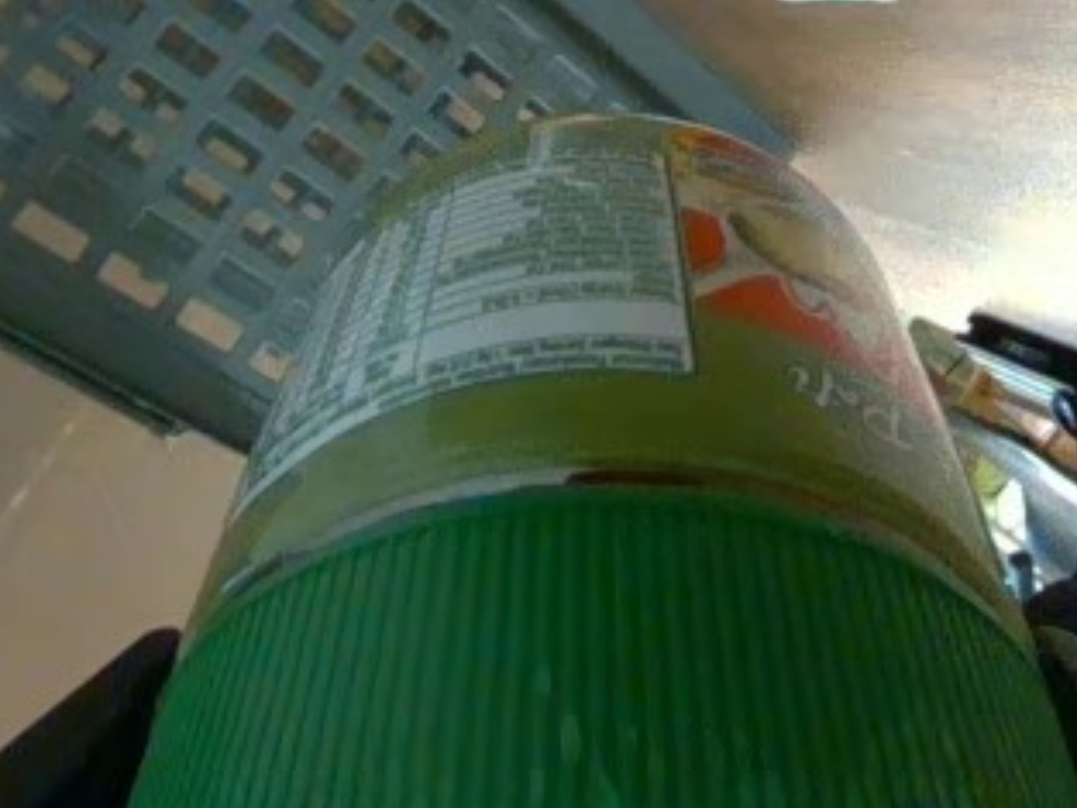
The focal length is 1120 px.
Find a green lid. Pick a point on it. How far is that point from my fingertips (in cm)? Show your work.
Where the fingertips would meet: at (593, 695), depth ≈ 9.5 cm
Green lid: at (593, 696), depth ≈ 5.9 cm
Forward = object depth − fingertip depth = 5.9 − 9.5 = -3.6 cm
Right of the fingertips ≈ 0.0 cm
Down from the fingertips ≈ -1.3 cm
Total distance = √(forward² + right² + down²) = √((-3.6)² + 0.0² + (-1.3)²) = 3.8 cm
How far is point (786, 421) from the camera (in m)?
0.08
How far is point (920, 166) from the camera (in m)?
0.49
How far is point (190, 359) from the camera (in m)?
0.47
